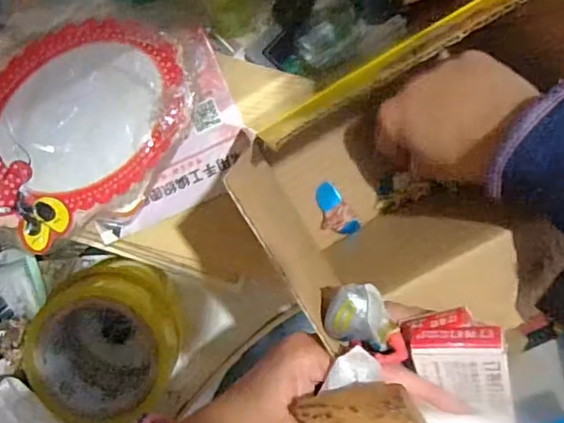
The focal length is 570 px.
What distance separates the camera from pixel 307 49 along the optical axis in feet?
1.355

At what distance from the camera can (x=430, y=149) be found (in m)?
0.326

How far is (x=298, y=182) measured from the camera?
16.08 inches

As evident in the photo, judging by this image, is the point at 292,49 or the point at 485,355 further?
the point at 292,49

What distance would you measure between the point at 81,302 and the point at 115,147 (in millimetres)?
111

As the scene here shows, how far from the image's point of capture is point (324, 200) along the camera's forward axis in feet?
1.353

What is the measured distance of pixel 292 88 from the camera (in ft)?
1.322

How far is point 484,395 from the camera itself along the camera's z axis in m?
0.259

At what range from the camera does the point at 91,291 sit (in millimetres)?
386

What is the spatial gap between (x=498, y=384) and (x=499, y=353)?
19 millimetres

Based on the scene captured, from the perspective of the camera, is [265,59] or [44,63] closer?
[44,63]

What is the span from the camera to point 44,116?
1.209 feet

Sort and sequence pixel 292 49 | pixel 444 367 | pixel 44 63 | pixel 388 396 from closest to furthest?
pixel 388 396, pixel 444 367, pixel 44 63, pixel 292 49

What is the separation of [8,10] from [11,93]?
0.062 metres

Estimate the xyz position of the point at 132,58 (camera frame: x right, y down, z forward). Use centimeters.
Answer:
(-9.7, -9.9, 36.4)

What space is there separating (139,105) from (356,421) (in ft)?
0.794

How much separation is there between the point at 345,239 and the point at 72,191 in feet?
0.645

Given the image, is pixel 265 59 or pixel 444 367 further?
pixel 265 59

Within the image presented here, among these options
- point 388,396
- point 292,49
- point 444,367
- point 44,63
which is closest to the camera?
point 388,396

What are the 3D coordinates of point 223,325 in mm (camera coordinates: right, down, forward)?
(-47, 91, 445)

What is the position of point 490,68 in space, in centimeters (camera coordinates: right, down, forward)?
(11.6, -7.9, 33.6)

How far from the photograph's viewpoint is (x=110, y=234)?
0.405 metres

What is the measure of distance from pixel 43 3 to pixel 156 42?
3.62 inches
